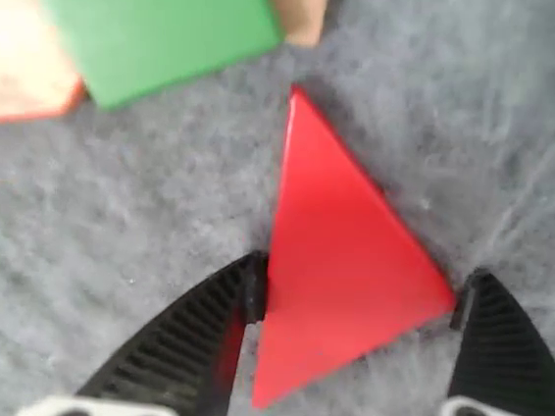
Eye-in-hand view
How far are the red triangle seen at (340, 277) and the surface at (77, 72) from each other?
Just about 2.9 inches.
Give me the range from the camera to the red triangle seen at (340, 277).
4.4 inches or so.
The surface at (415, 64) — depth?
Around 3.5 inches.
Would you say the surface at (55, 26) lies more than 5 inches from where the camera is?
no
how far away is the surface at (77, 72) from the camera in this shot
Approximately 3.2 inches.
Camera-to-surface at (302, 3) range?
Maybe 3.1 inches.
